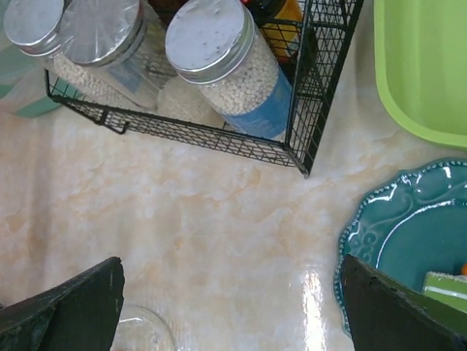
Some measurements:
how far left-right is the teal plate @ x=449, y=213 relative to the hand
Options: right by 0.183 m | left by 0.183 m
right by 0.183 m
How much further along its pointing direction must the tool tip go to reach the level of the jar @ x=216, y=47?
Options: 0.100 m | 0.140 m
0.140 m
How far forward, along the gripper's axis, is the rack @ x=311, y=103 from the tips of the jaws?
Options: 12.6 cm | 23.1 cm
23.1 cm
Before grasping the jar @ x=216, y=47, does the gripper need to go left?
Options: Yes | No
Yes
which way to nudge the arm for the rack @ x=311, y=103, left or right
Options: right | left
right
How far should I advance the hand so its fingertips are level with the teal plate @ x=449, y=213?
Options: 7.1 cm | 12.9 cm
12.9 cm
